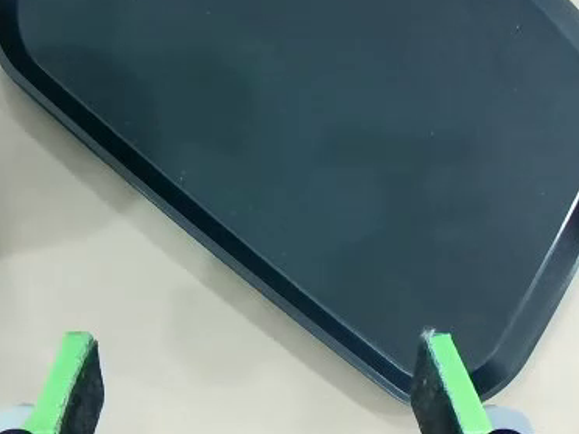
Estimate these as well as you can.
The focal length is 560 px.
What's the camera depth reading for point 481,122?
300 mm
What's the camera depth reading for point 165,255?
254 mm
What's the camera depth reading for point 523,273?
298 mm
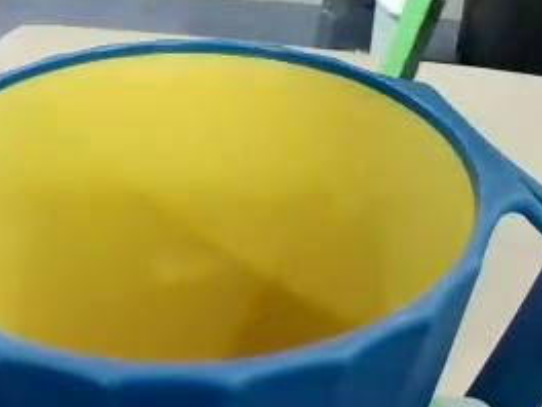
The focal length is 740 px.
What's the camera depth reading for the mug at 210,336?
146 mm
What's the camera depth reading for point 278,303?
141 mm
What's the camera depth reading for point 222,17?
2929 mm
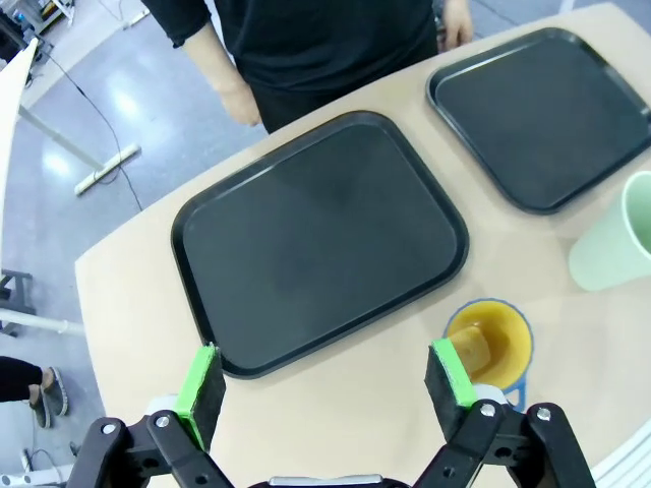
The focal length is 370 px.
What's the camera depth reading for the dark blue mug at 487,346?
358 mm
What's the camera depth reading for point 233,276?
459 mm
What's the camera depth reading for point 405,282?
410 mm
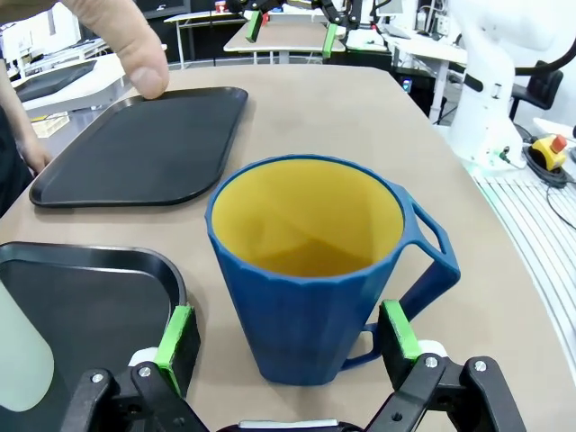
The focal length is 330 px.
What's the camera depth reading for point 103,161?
383 mm
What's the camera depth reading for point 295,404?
172 mm
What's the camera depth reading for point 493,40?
495 mm
